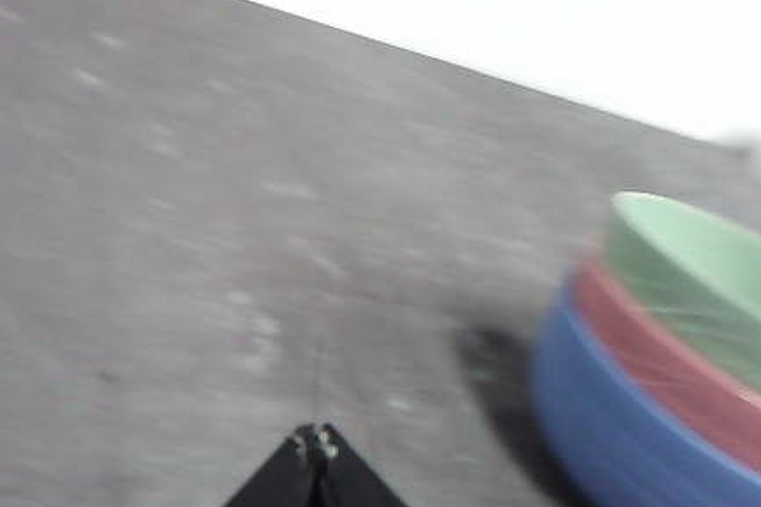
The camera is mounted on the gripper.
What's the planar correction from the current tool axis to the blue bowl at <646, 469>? 0.123 m to the right; 0.094 m down
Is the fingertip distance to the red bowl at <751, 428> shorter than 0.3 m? yes
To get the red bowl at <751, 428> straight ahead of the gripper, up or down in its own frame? down
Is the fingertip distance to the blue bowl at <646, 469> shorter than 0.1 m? no
